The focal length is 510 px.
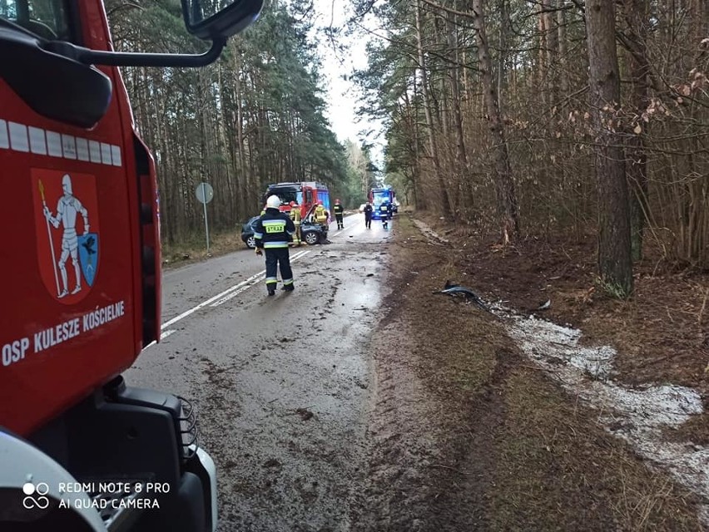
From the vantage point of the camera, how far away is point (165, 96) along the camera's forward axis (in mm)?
25250

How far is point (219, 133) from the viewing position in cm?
3544

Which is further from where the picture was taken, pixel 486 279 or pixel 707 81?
pixel 486 279

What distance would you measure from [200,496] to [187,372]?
3.75 meters

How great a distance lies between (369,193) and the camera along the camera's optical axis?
132 feet

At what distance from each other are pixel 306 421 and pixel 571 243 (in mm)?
9783

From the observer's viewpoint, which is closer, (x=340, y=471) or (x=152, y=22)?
(x=340, y=471)

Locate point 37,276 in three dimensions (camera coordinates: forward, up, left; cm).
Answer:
(145, -3, 91)

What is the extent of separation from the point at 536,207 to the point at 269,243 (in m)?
7.62

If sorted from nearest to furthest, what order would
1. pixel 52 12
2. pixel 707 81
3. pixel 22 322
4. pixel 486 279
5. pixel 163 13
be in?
pixel 22 322
pixel 52 12
pixel 707 81
pixel 486 279
pixel 163 13

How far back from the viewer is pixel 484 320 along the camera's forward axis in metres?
7.36

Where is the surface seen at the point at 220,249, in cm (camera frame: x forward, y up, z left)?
(2034, 65, 537)

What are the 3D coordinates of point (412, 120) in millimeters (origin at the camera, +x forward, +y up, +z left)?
(33875, 9718, -3870)

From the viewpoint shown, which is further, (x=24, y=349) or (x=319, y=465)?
(x=319, y=465)

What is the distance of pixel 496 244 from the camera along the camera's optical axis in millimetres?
13641

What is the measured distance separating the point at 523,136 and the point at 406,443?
6889 mm

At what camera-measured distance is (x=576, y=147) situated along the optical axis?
356 inches

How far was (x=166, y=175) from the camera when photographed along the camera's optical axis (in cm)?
2589

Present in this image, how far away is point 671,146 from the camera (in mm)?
7543

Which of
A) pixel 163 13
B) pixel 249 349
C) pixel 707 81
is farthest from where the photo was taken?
pixel 163 13

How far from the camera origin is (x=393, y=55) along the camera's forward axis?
19.8 metres

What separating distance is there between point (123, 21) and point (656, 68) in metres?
14.8

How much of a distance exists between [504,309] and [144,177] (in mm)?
7098
